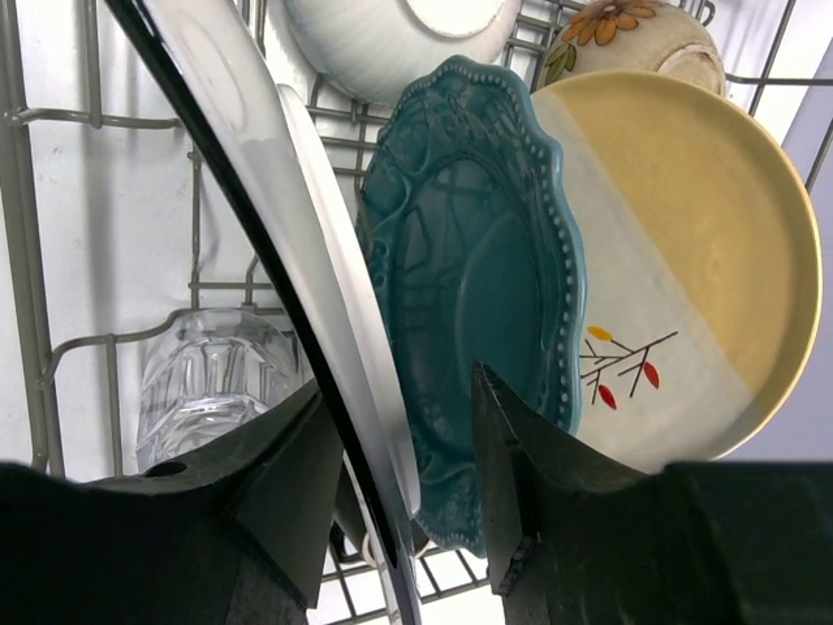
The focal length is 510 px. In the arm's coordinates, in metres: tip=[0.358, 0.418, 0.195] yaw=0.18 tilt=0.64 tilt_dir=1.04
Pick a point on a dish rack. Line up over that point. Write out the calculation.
Dish rack: at (30, 266)
Where the gripper would land: (287, 232)
Gap right in the image ≈ -0.126 m
Gap up in the image ≈ -0.002 m
Image right, in the arm's axes = (cos(yaw), sin(yaw)) = (cos(0.18), sin(0.18)) = (0.984, 0.179)
Image up, in the arm's axes = (-sin(yaw), cos(yaw)) = (-0.179, 0.984)
Move = gap right × image right + gap up × image up = -0.126 × (0.984, 0.179) + (-0.002) × (-0.179, 0.984) = (-0.124, -0.025) m
New position = tip + move = (0.358, 0.418) + (-0.124, -0.025) = (0.234, 0.393) m
Distance to move = √((-0.124)² + (-0.025)²) = 0.126 m
Already lined up (within 0.02 m)? 0.126 ≥ 0.02, so no
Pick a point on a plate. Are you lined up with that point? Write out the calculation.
Plate: at (470, 233)
Where the gripper would land: (287, 232)
Gap right in the image ≈ 0.060 m
Gap up in the image ≈ 0.019 m
Image right, in the arm's axes = (cos(yaw), sin(yaw)) = (cos(0.18), sin(0.18)) = (0.984, 0.179)
Image up, in the arm's axes = (-sin(yaw), cos(yaw)) = (-0.179, 0.984)
Move = gap right × image right + gap up × image up = 0.060 × (0.984, 0.179) + 0.019 × (-0.179, 0.984) = (0.056, 0.029) m
New position = tip + move = (0.358, 0.418) + (0.056, 0.029) = (0.414, 0.447) m
Distance to move = √(0.056² + 0.029²) = 0.063 m
Lined up (within 0.02 m)? 0.063 ≥ 0.02, so no
